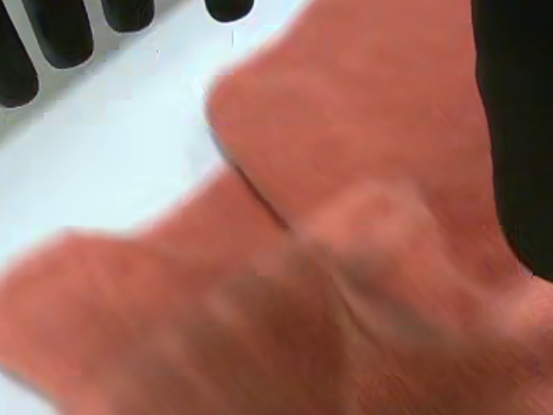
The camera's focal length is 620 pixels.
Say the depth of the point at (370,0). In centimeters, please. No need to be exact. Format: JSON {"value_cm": 48}
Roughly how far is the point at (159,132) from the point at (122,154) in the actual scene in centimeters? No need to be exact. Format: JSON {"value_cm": 3}
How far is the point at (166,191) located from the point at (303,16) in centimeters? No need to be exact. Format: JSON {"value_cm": 19}
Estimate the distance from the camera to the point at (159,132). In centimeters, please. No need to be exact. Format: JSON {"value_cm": 48}
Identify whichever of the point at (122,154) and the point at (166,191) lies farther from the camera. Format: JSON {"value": "point at (122,154)"}
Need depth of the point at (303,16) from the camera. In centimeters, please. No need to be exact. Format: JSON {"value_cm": 50}
